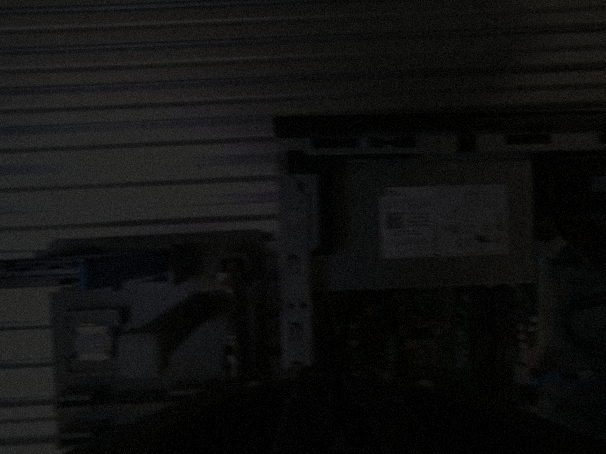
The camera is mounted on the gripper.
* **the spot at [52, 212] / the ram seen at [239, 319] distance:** 23.4 cm.
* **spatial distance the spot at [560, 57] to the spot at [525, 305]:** 25.5 cm.
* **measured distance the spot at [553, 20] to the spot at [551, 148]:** 25.6 cm.
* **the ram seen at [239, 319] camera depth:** 30.5 cm.
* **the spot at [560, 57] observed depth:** 37.7 cm.
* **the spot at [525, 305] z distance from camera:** 37.0 cm.
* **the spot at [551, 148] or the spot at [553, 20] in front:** The spot at [551, 148].
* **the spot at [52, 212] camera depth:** 37.7 cm.
